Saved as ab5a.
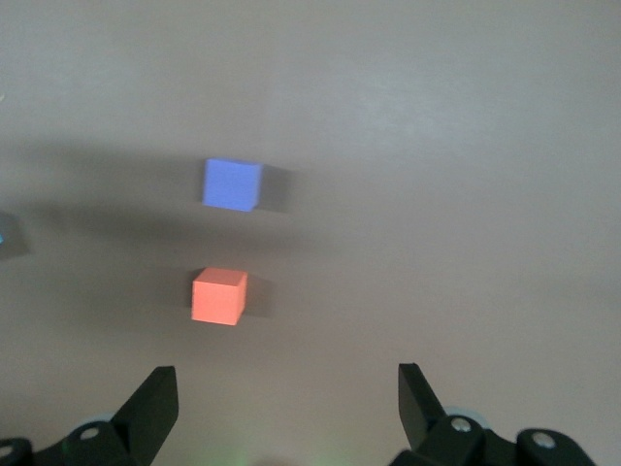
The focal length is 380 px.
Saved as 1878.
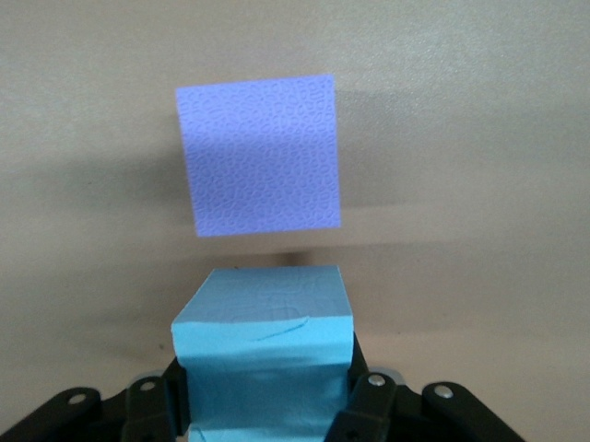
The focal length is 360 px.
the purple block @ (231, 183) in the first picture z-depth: 18.9 inches
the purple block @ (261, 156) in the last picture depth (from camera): 5.3 inches
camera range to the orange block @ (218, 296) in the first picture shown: 20.6 inches
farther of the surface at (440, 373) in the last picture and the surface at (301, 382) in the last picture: the surface at (440, 373) in the last picture
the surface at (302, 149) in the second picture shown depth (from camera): 5.3 inches
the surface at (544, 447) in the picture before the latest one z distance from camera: 3.6 inches
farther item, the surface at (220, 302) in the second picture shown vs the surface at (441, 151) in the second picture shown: the surface at (441, 151) in the second picture shown
